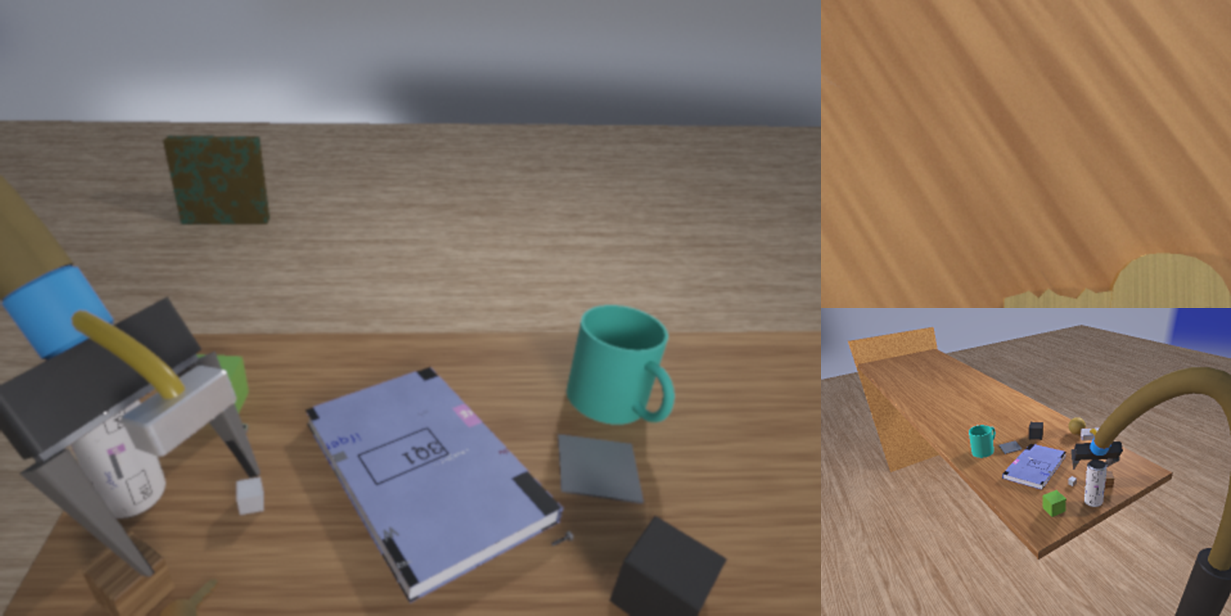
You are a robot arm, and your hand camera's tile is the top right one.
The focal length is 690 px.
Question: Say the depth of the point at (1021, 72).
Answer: 156 mm

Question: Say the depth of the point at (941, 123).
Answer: 151 mm

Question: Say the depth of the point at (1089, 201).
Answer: 151 mm

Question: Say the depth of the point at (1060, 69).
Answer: 157 mm

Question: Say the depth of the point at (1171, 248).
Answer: 151 mm

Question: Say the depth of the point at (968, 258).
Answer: 145 mm

